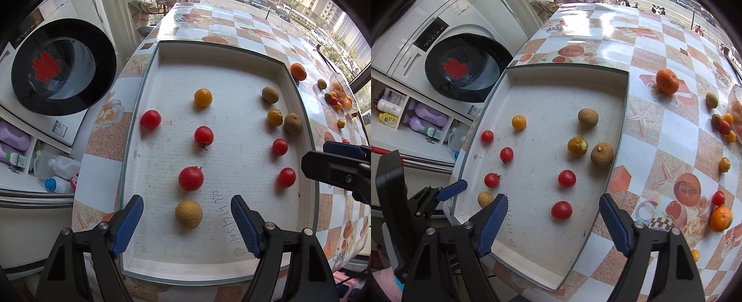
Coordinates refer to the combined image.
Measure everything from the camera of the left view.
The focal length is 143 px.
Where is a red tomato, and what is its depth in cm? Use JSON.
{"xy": [190, 178], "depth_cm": 12.3}
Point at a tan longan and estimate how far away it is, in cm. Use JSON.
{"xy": [188, 214], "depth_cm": 11.4}
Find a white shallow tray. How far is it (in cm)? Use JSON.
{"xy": [162, 255], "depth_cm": 12.3}
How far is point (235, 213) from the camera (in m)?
0.104
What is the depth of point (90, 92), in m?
0.463
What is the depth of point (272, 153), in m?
0.152
